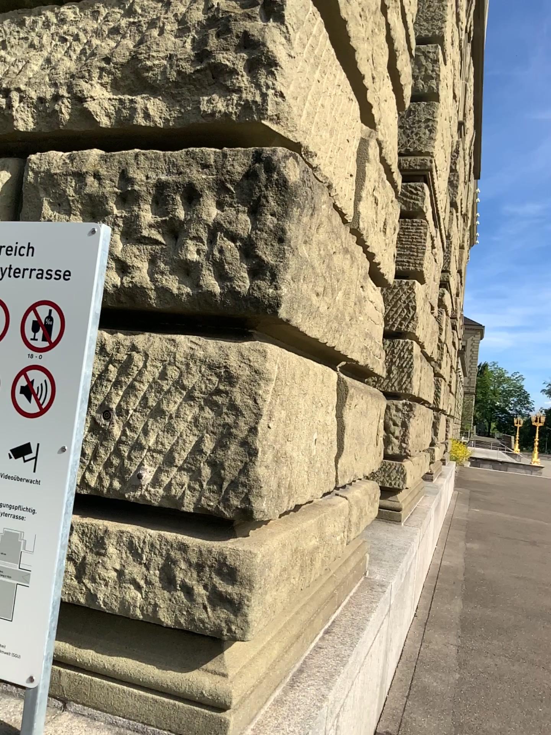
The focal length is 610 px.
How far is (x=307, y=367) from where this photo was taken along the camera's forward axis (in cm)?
190

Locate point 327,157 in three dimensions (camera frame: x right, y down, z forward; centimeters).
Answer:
(17, -67, 203)

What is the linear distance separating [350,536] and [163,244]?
161cm

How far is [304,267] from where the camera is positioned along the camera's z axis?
1.73 m

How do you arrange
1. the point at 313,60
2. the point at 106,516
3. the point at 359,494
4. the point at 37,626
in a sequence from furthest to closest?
the point at 359,494 → the point at 313,60 → the point at 106,516 → the point at 37,626

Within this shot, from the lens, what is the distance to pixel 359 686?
2.00m

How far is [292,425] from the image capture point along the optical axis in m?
1.78

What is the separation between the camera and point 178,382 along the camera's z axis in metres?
1.57

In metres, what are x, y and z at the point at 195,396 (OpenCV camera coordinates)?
(-0.20, 0.09, 1.55)

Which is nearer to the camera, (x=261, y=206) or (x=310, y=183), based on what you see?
(x=261, y=206)

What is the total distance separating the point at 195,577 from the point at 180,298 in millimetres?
693

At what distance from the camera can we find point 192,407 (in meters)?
1.55

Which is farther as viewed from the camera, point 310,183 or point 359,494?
point 359,494

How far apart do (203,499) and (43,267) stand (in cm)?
71

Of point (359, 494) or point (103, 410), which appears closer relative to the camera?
point (103, 410)

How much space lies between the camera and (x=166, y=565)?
4.90ft

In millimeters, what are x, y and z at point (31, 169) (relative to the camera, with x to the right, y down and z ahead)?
(-721, -564, 1818)

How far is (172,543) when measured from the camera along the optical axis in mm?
1479

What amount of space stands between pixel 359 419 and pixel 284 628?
110cm

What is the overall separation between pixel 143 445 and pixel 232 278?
1.59 feet

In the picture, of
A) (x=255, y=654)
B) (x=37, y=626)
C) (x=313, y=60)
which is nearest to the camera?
(x=37, y=626)

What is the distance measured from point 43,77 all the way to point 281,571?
165 cm

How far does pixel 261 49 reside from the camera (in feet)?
5.31
